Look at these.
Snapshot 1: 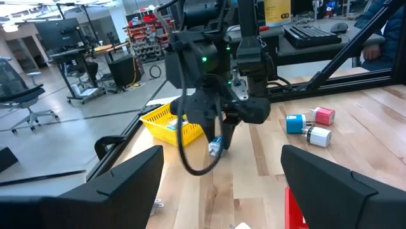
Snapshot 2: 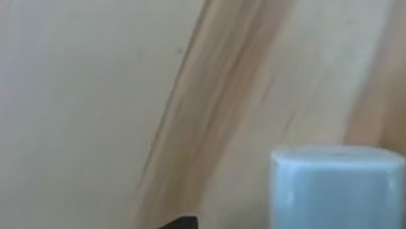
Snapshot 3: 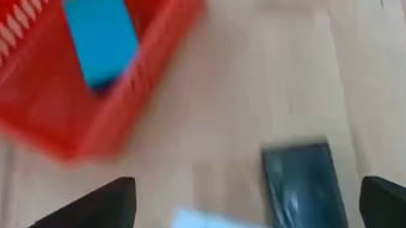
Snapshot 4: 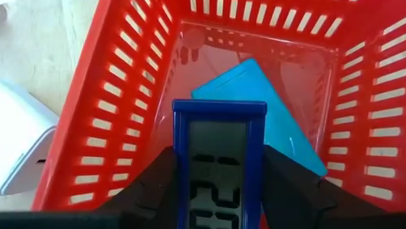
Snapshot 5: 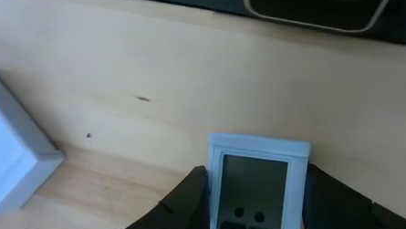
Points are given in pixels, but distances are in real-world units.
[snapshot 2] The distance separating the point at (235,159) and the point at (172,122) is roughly 0.02 metres.
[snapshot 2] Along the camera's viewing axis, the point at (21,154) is 0.12 metres out.
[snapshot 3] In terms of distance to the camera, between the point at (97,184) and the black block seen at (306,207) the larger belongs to the point at (97,184).
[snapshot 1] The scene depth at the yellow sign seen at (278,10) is 0.85 metres.
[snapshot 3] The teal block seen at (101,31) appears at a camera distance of 0.22 metres.
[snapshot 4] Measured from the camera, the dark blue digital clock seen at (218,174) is 0.09 metres away.
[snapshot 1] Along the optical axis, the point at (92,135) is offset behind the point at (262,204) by 2.44 metres.
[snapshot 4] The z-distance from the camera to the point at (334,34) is 0.13 metres.
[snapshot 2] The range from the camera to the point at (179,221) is 0.10 metres.
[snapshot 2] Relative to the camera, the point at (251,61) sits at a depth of 0.11 metres.
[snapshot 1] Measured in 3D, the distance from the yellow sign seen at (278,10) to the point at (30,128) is 4.19 metres.
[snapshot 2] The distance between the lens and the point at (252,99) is 0.11 metres.
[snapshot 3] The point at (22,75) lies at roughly 0.23 metres from the camera.
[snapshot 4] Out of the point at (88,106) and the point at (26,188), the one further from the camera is the point at (26,188).
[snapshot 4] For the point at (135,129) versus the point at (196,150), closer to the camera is the point at (196,150).
